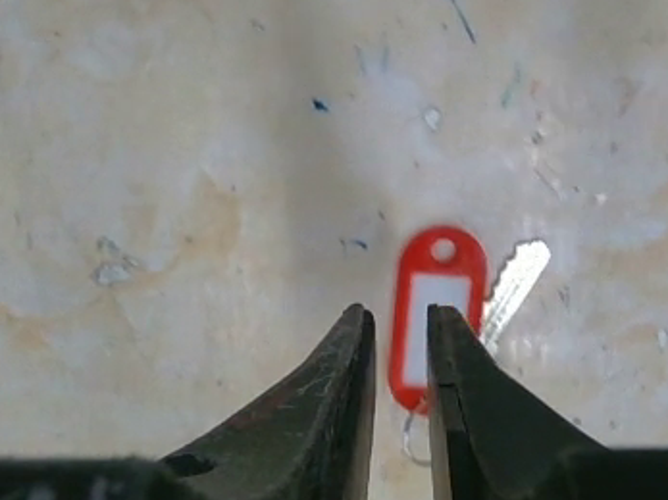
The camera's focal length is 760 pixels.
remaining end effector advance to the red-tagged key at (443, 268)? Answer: roughly 2.9 cm
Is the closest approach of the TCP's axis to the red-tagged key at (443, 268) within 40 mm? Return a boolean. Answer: true
